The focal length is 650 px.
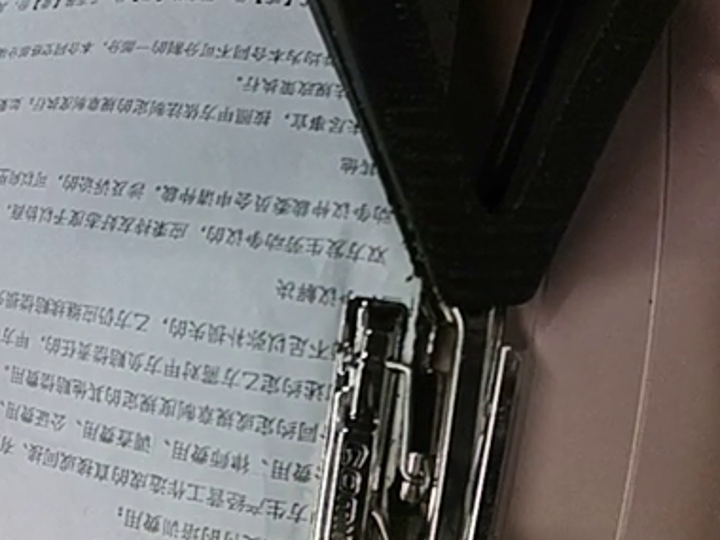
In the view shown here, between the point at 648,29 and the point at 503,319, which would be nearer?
the point at 648,29

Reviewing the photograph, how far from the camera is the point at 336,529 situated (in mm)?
100

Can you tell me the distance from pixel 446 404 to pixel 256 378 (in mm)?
32

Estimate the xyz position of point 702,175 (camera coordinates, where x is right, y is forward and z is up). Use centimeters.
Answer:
(6.5, 11.1, 1.8)

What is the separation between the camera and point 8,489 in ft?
0.356

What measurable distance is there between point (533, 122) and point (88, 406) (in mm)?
91

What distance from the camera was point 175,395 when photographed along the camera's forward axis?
0.361ft

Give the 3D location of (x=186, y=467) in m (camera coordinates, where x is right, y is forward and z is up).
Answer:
(-0.030, 0.107, -0.034)

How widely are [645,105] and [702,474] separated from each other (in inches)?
2.78

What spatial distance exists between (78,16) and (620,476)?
14.8 cm

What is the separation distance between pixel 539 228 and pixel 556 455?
0.125 feet

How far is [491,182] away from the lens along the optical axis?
101 mm

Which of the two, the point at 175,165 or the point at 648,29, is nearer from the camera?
the point at 648,29

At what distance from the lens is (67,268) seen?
0.388 ft

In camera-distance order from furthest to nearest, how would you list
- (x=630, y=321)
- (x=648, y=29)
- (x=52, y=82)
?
(x=52, y=82) > (x=630, y=321) > (x=648, y=29)

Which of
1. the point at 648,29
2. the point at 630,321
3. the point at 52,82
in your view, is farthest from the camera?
the point at 52,82

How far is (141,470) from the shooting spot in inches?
4.23

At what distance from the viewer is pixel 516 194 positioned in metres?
0.095

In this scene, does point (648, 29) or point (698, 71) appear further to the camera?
point (698, 71)

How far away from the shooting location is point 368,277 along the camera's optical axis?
0.112 meters

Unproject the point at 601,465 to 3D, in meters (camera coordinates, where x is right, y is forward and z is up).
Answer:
(0.040, 0.101, -0.033)

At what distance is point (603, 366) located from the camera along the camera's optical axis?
0.343 feet

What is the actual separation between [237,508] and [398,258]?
0.169ft
